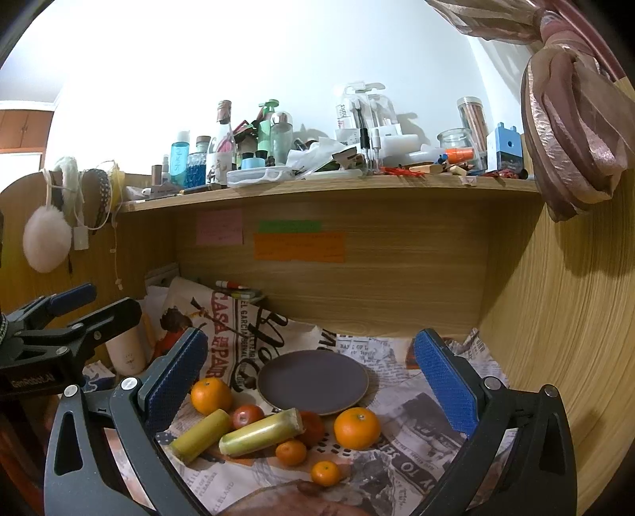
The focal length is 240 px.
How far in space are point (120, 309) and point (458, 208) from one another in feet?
1.750

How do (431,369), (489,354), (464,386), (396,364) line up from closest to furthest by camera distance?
(464,386)
(431,369)
(489,354)
(396,364)

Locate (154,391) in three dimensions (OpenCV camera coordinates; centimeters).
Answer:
(-5.2, 4.3, 6.0)

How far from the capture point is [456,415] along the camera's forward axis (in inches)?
2.45

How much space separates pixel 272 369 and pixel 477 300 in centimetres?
45.3

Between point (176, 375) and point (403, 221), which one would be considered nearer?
point (176, 375)

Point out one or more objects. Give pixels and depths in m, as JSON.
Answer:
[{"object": "large oranges", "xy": [211, 395], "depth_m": 0.307}, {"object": "dark round plate", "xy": [312, 381], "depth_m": 0.411}]

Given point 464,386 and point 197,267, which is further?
point 197,267

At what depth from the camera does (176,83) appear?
0.545 m

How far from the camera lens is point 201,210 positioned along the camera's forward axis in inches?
22.91

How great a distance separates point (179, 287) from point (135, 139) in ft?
2.012

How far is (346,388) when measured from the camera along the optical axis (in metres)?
0.384

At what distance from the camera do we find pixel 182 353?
83mm

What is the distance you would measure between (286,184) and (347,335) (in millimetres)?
377

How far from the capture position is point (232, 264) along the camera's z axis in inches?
23.07

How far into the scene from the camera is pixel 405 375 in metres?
0.418

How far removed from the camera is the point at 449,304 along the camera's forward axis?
46.3cm

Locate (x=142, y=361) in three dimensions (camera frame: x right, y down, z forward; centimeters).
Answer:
(-36.9, 21.6, 41.2)
